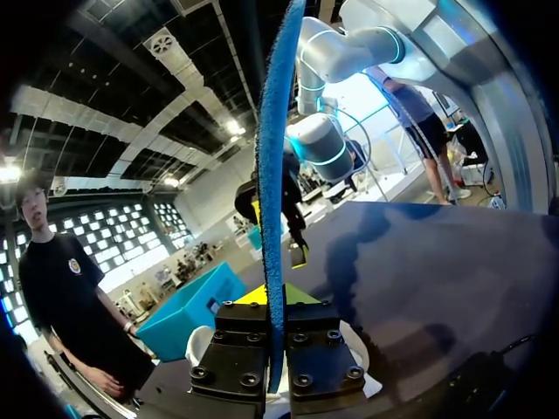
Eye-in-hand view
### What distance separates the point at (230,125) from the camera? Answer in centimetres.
707.1 cm

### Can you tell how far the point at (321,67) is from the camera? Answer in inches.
11.5 in

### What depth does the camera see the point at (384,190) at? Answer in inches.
101.8 in

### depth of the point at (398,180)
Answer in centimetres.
254.7 cm

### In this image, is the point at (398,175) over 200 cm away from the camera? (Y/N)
Y

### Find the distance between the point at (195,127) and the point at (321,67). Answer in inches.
302.5 in

